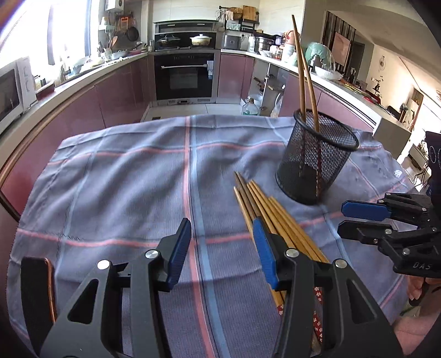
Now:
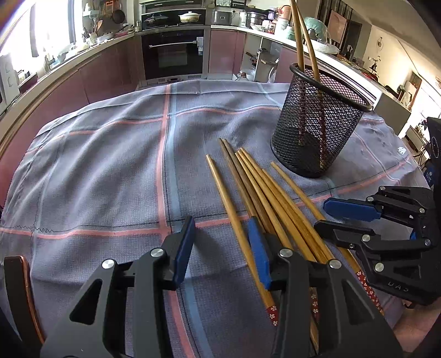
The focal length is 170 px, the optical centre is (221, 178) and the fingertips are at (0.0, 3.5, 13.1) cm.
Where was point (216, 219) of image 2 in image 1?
[232, 236]
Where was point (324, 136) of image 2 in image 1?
[320, 170]
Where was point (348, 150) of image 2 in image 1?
[342, 179]
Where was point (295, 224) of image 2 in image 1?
[294, 242]
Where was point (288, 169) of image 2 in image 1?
[289, 198]
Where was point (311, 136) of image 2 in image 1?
[309, 169]
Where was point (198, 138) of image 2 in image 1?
[216, 171]
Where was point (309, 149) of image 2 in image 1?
[308, 180]
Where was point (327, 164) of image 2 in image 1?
[321, 193]
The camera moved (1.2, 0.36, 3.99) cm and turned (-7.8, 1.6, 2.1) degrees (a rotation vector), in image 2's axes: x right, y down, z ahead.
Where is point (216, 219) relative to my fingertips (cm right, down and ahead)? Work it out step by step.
Same point in image 1: (232, 236)
Lens distortion: small
With the camera's turn undone = (232, 236) rotated by (7.8, -1.6, -2.1) degrees = (229, 211)
Parallax in x = 229 − 216 = 13 px
Pixels from centre = 229 − 221 = 8 px
Depth = (focal length × move right − pixels from centre × move ahead) / parallax = (170 × 1.2 − 8 × 3.99) / 13 = (204 − 31.92) / 13 = 172.08 / 13 = 13.2 cm
Right of the camera = (x − centre x) × depth / focal length = (216 − 221) × 13.2 / 170 = -0.4 cm
Down from the camera = (y − centre y) × depth / focal length = (219 − 178) × 13.2 / 170 = 3.2 cm
Offset = (right, down, depth) − fingertips = (-0.4, 3.2, 13.2) − (0.0, 3.5, 13.1) = (-0.4, -0.3, 0.1) cm
Between the fingers? yes
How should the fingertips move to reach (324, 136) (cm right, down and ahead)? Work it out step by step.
Same point in image 1: (320, 170)
Lens distortion: too large to triangulate
Depth by eye ≈ 12.7 cm
Right of the camera ≈ 9.1 cm
Down from the camera ≈ -3.7 cm
Offset = (right, down, depth) − fingertips = (9.1, -3.7, 12.7) − (0.0, 3.5, 13.1) = (9.1, -7.2, -0.4) cm
Between the fingers? no
